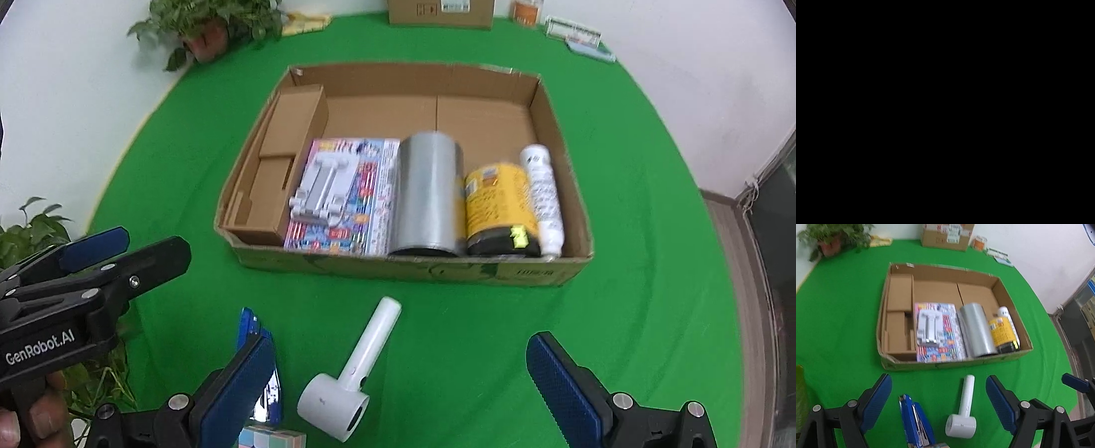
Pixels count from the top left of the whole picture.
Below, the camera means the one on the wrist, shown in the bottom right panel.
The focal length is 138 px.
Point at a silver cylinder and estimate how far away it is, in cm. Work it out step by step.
Position in the image: (976, 330)
Opposite edges: (962, 333), (989, 327)
Size in the image = √((989 - 962)² + (333 - 327)²) = 28 px
Physical size ≈ 7.4 cm
Distance from the camera = focal length × physical size / size in the image = 138 × 7.4 / 28 = 36.5 cm
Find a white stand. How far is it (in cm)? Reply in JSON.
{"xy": [928, 326], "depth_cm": 34.0}
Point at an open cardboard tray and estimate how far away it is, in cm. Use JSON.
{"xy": [955, 362], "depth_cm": 31.5}
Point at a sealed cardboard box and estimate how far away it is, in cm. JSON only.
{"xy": [948, 227], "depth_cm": 59.2}
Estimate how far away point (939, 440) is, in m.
0.261
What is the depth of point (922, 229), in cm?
67.5
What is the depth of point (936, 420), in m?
0.285
